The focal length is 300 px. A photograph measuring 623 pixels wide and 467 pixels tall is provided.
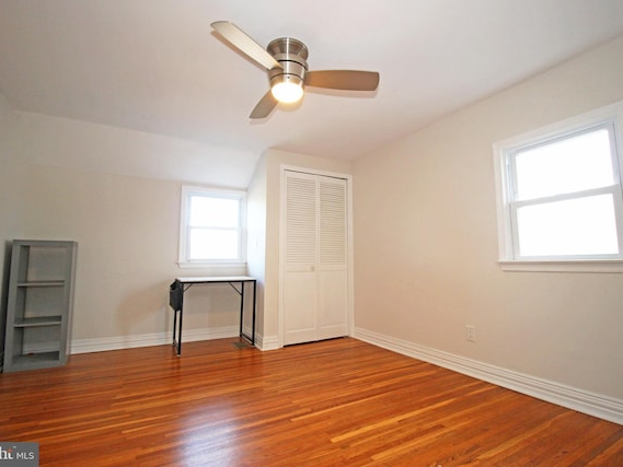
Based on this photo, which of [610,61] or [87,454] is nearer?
[87,454]

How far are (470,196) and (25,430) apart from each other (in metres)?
3.75

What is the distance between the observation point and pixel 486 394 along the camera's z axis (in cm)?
239

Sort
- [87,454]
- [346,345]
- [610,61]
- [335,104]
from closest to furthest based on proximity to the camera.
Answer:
1. [87,454]
2. [610,61]
3. [335,104]
4. [346,345]

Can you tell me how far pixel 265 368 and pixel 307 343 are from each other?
96 centimetres

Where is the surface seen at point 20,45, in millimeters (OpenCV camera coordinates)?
(-2017, -1304, 2117)

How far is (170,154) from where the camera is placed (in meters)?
3.74

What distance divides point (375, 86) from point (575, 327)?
2.22 m

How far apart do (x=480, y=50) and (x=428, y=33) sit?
0.46 meters

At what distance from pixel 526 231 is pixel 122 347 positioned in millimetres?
4460

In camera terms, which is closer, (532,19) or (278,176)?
(532,19)

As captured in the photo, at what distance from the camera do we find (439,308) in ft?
10.2

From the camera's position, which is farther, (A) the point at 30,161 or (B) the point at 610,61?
(A) the point at 30,161

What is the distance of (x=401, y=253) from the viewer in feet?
11.8

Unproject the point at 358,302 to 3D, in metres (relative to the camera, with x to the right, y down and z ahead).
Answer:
(0.65, 0.95, 4.20)

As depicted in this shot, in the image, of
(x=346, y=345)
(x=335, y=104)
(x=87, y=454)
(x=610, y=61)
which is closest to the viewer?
(x=87, y=454)

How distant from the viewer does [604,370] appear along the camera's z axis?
2026 millimetres

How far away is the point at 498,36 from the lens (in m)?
2.04

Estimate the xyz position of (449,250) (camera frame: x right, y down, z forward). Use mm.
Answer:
(1388, 177, 3049)

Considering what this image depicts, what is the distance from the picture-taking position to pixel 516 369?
8.08ft

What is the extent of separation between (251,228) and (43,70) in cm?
256

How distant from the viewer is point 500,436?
1.80 metres

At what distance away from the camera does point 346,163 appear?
174 inches
